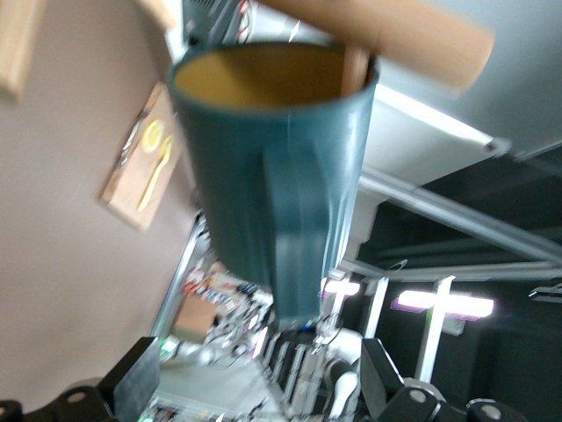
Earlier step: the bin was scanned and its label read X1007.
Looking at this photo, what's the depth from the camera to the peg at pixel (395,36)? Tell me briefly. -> Looks like 12.0 cm.
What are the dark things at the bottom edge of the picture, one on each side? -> They are the fingers of the gripper.
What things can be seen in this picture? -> There is a mug, wooden pegs, a wooden board with yellow items on it, gripper fingers, metal framing, lights and a cluttered background.
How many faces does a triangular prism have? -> Five faces.
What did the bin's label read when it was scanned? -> The bin's label read X1007.
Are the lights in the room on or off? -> They are on.
